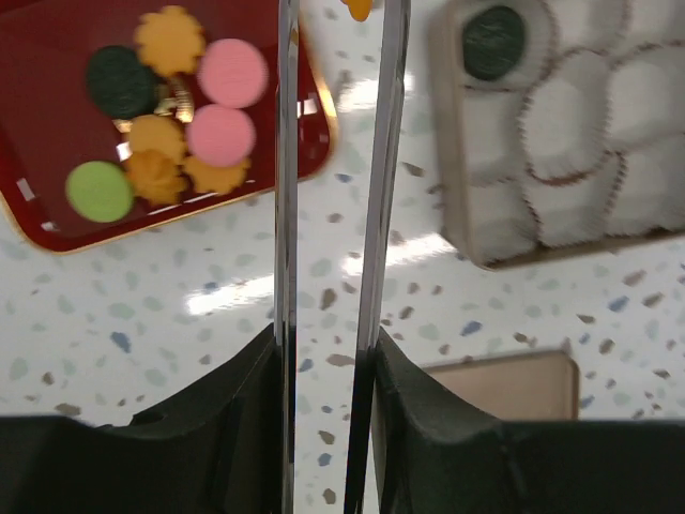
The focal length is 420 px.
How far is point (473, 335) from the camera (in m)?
0.369
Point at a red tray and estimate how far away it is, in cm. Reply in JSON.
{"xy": [54, 131], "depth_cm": 29.4}
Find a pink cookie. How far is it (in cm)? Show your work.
Location: (233, 70)
Opposite edges: (203, 59), (265, 88)
Size in the image = √((265 − 203)² + (88 − 59)²) = 68 px
Actual size ≈ 4.4 cm
Depth = focal length × actual size ÷ size in the image = 420 × 4.4 ÷ 68 = 27.2 cm
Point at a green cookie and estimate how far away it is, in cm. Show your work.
Location: (493, 36)
Opposite edges: (462, 43), (524, 43)
Size in the image = 524 − 462 = 62 px
Actual size ≈ 4.3 cm
Depth = focal length × actual size ÷ size in the image = 420 × 4.3 ÷ 62 = 29.1 cm
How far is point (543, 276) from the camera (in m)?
0.357
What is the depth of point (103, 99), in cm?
27.7
